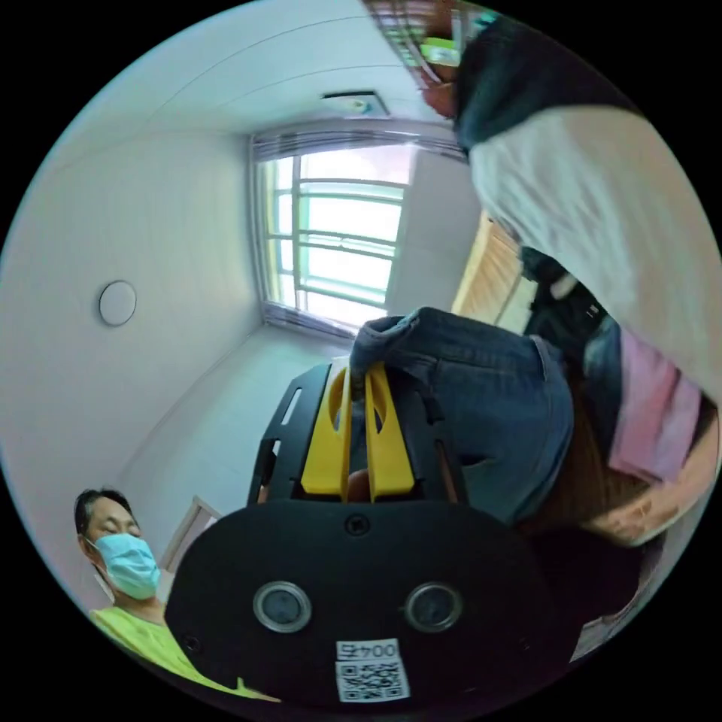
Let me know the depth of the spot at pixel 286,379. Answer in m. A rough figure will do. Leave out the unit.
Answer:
3.04
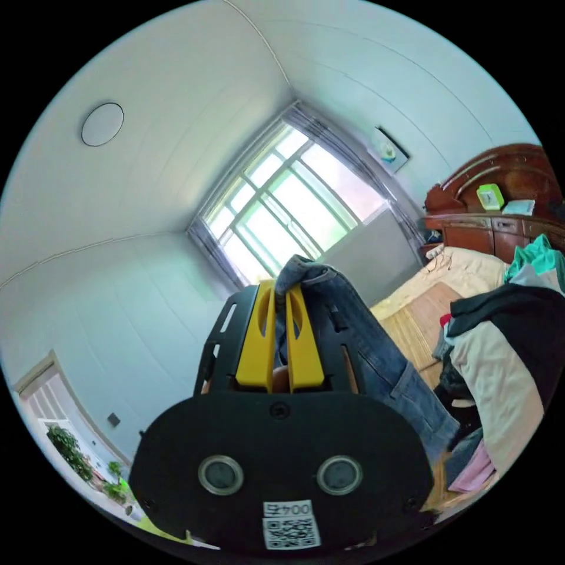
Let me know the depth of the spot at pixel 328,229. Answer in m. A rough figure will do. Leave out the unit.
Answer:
2.44
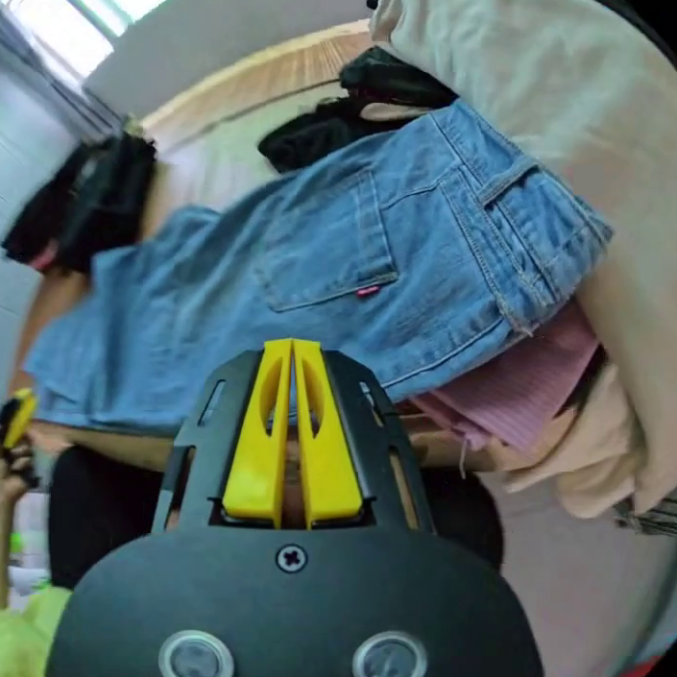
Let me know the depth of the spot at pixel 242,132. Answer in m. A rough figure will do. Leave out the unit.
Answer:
0.56
